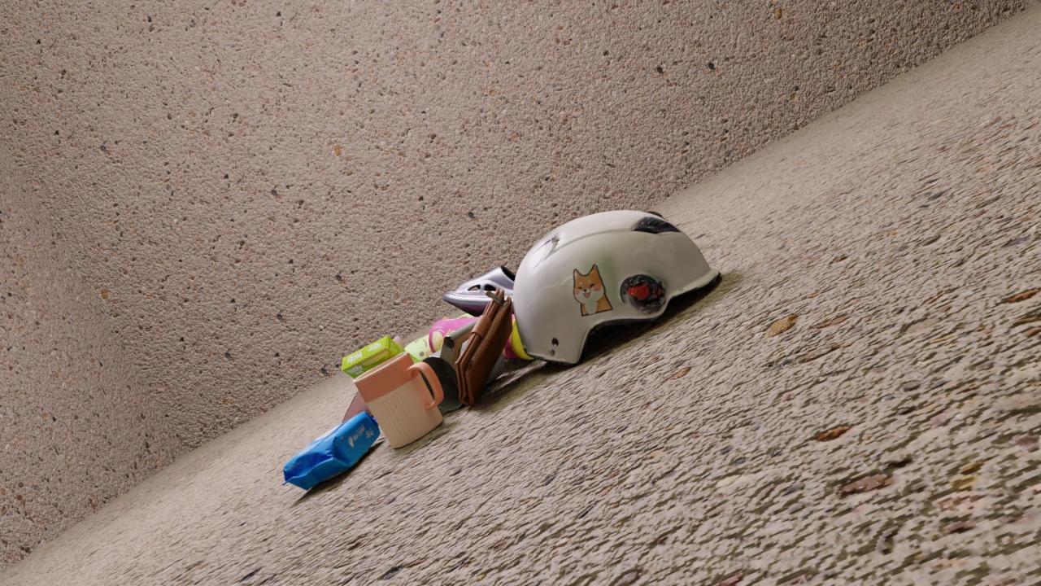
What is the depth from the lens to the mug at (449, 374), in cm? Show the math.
Edges: (438, 406), (504, 361)
Physical span across the line of sight ≈ 11.3 cm
Span in the image = √((504 - 438)² + (406 - 361)²) = 80 px
Focal length ≈ 750 px
Distance = focal length × physical span / span in the image = 750 × 11.3 / 80 = 105.9 cm
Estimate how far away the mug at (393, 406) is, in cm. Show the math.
Edges: (384, 361), (425, 434)
Physical span across the line of sight ≈ 11.2 cm
Span in the image = √((425 - 384)² + (434 - 361)²) = 84 px
Distance = focal length × physical span / span in the image = 750 × 11.2 / 84 = 100.0 cm
